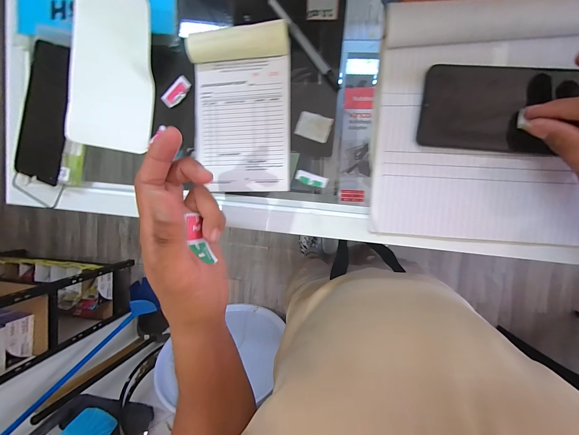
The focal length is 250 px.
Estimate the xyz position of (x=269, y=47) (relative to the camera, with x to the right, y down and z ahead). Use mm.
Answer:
(-21, -179, 261)

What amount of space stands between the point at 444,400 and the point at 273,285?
4.156 ft

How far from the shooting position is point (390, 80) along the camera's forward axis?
0.250 m

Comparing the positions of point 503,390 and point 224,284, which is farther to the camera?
point 224,284

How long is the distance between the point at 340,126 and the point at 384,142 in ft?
0.771

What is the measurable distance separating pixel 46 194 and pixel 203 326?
0.290m

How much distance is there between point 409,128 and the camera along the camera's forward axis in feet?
0.831

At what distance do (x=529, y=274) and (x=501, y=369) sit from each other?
1.446 m

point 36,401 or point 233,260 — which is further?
point 233,260

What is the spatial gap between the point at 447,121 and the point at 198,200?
24.9 centimetres

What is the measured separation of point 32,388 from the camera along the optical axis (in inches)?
34.30

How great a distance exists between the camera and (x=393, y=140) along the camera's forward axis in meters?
0.255

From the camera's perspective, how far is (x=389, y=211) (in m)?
0.262

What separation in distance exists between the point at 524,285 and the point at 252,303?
4.526 ft

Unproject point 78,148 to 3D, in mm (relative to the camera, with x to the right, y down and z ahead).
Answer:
(-250, -82, 295)

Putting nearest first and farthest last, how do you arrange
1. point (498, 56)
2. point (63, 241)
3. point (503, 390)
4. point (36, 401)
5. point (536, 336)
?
point (503, 390)
point (498, 56)
point (36, 401)
point (536, 336)
point (63, 241)

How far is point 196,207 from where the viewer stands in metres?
0.223

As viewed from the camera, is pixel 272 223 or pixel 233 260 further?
pixel 233 260

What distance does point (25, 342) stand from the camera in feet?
3.172

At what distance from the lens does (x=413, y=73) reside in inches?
9.75

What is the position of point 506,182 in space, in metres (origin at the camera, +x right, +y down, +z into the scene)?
(0.214, -0.035, 0.245)

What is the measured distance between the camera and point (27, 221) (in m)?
1.515

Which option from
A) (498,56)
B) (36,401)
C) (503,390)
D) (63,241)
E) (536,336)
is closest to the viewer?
(503,390)
